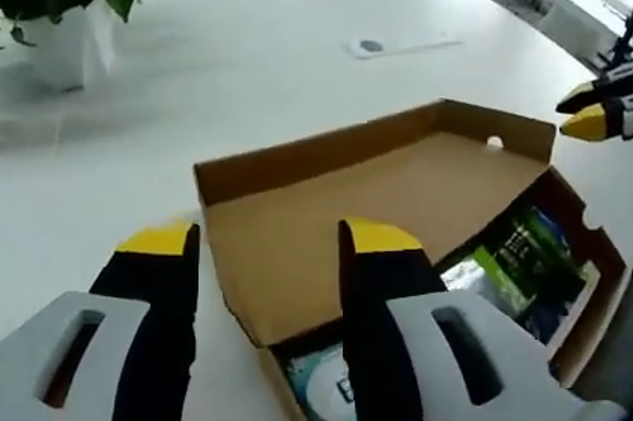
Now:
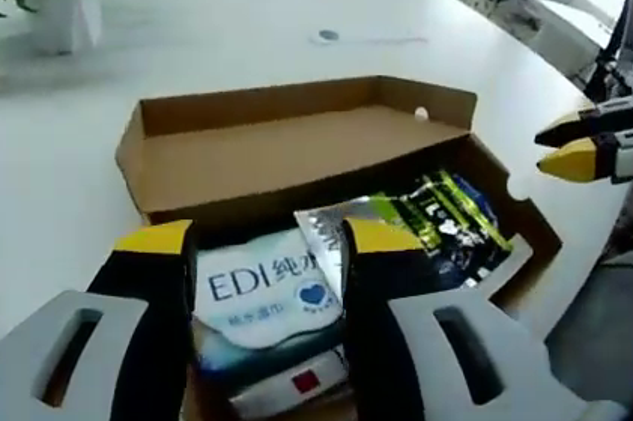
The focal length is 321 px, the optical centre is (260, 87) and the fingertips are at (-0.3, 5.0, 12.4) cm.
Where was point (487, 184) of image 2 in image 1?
[564, 216]
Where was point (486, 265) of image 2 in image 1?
[570, 299]
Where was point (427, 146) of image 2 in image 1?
[521, 192]
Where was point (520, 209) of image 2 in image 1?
[593, 237]
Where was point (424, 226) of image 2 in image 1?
[519, 272]
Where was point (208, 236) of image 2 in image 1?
[309, 339]
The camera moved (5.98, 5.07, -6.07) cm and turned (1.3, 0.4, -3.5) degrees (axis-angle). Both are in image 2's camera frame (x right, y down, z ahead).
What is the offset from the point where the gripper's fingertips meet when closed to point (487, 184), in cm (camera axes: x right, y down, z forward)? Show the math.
In image 1: (564, 216)
Lens distortion: too large to triangulate
Depth by eye ≈ 23.3 cm
Right of the camera ≈ 21.3 cm
Down from the camera ≈ 9.0 cm
Offset = (right, down, depth) − fingertips = (21.3, 9.0, 23.3) − (-0.3, 5.0, 12.4) = (21.6, 4.0, 10.9) cm
Would closing now pinch that exact spot? no
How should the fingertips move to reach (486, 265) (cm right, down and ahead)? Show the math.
In image 1: (570, 299)
Lens distortion: too large to triangulate
Depth by eye ≈ 17.0 cm
Right of the camera ≈ 17.4 cm
Down from the camera ≈ 13.7 cm
Offset = (right, down, depth) − fingertips = (17.4, 13.7, 17.0) − (-0.3, 5.0, 12.4) = (17.7, 8.7, 4.6) cm
Would closing now pinch that exact spot? no
